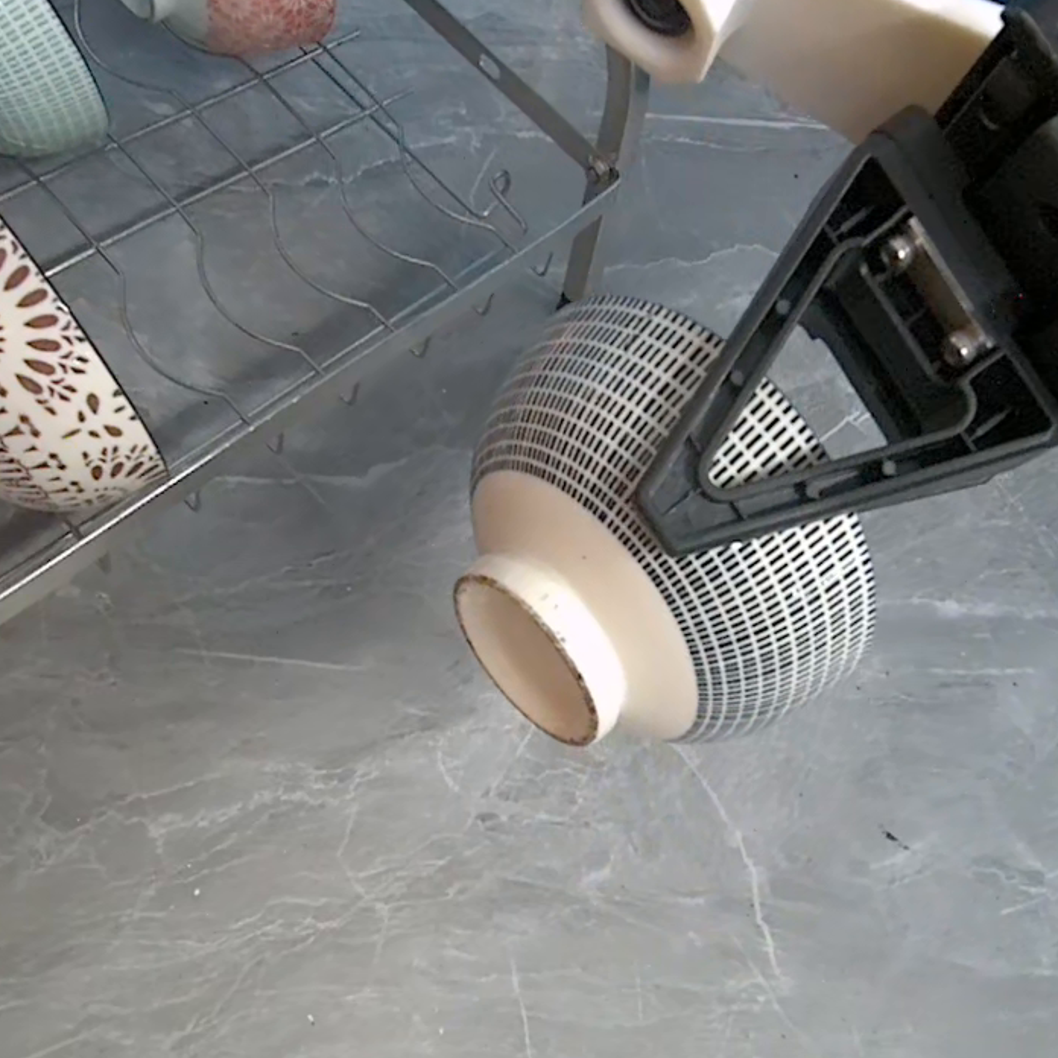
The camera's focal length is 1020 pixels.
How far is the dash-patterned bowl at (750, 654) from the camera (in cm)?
22.8
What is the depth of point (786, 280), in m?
0.200
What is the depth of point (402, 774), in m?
0.360
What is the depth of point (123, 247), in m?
0.429
